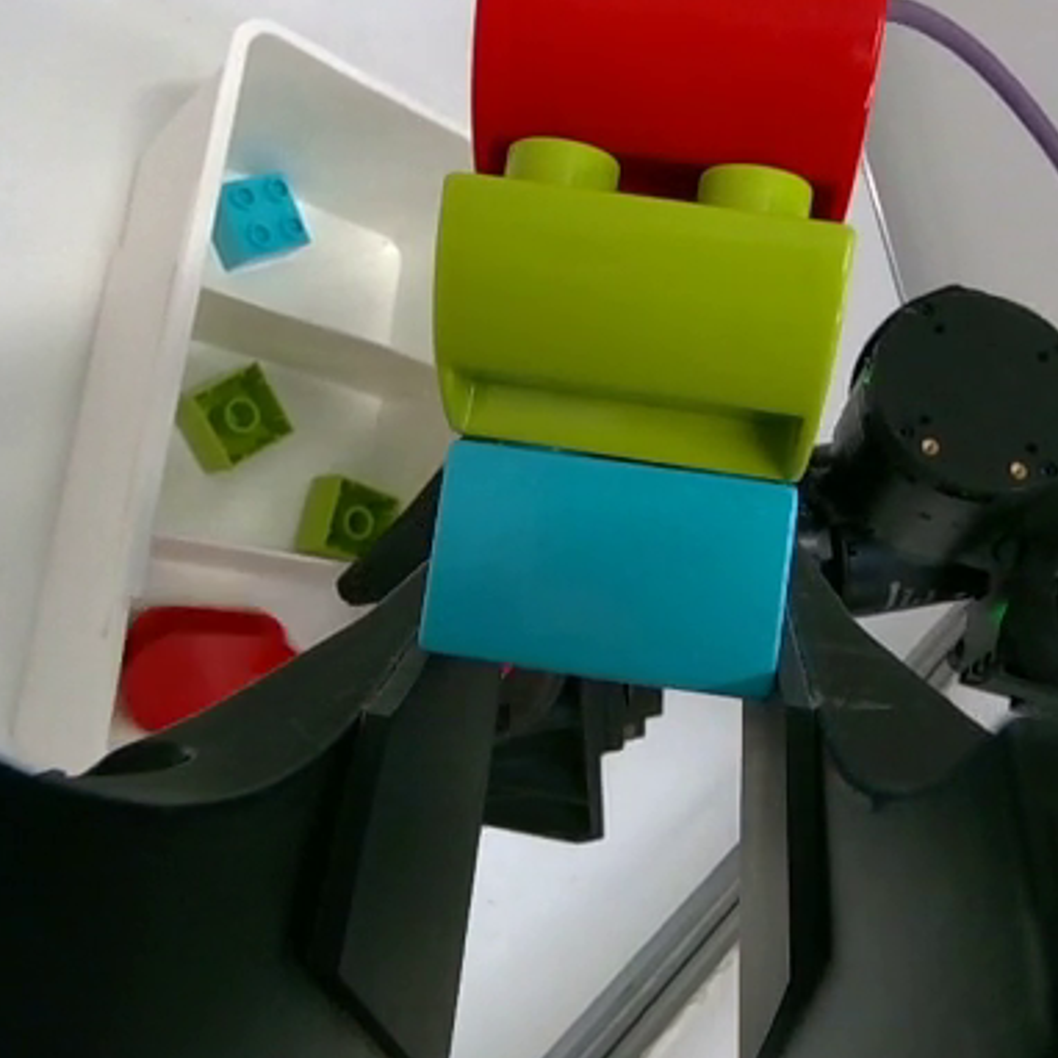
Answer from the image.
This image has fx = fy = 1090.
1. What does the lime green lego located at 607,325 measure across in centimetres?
2.3 centimeters
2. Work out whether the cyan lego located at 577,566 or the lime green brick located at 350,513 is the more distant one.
The lime green brick
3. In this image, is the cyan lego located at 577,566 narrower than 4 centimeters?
Yes
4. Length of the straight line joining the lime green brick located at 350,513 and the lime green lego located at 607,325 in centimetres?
37.9 centimeters
